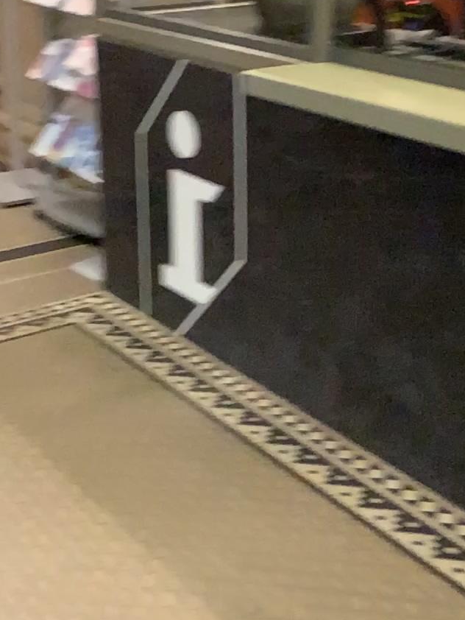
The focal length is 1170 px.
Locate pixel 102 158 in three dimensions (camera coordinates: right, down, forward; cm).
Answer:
(-44, -51, 394)

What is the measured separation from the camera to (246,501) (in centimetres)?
290

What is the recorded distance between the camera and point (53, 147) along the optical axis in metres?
4.90

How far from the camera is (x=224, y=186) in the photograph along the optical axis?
3.48 meters

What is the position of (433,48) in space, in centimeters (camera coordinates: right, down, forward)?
(54, -69, 307)

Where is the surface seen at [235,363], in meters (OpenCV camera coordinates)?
(0.01, 0.16, 3.55)

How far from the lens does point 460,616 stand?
2.46m

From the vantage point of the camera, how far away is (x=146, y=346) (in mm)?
3751

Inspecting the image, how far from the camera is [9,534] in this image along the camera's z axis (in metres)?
2.76

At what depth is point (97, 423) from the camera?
10.8ft

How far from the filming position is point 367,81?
2617mm

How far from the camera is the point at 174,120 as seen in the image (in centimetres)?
360
